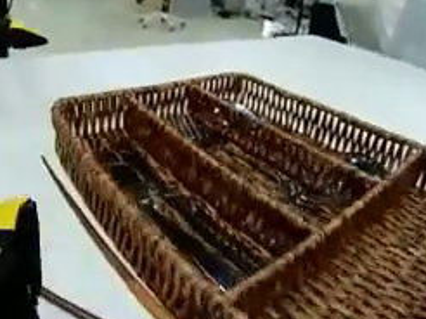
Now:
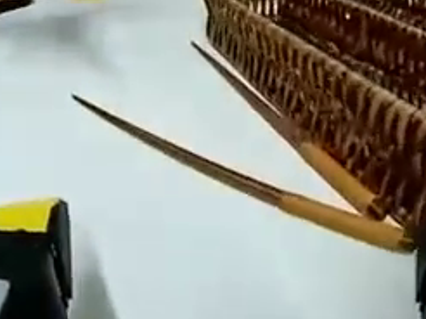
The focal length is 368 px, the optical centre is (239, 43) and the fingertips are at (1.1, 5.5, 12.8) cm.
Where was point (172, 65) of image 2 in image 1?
[23, 181]
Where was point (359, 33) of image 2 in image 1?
[189, 169]
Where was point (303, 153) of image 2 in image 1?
[131, 287]
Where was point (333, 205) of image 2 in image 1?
out of view
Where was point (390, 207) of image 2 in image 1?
out of view
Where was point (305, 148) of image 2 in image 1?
[132, 284]
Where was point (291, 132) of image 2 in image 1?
[122, 267]
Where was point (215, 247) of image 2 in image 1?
out of view
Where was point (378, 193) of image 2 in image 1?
out of view
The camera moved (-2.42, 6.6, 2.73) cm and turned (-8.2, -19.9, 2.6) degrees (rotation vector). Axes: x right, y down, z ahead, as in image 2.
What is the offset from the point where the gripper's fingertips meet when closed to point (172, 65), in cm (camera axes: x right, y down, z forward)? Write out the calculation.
Same point in image 1: (23, 181)
Lens distortion: too large to triangulate
Depth by eye ≈ 29.7 cm
Right of the camera = (x − centre x) × depth ÷ focal length = (172 − 239) × 29.7 ÷ 368 = -5.4 cm
Down from the camera = (y − centre y) × depth ÷ focal length = (65 − 43) × 29.7 ÷ 368 = 1.8 cm
Offset = (right, down, depth) − fingertips = (-5.4, 1.8, 29.7) − (1.1, 5.5, 12.8) = (-6.5, -3.7, 16.9) cm
Between the fingers? no
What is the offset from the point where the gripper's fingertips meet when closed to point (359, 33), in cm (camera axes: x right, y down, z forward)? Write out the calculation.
Same point in image 1: (189, 169)
Lens distortion: too large to triangulate
Depth by eye ≈ 26.5 cm
Right of the camera ≈ 9.0 cm
Down from the camera ≈ -0.7 cm
Offset = (right, down, depth) − fingertips = (9.0, -0.7, 26.5) − (1.1, 5.5, 12.8) = (7.9, -6.2, 13.7) cm
Between the fingers? no
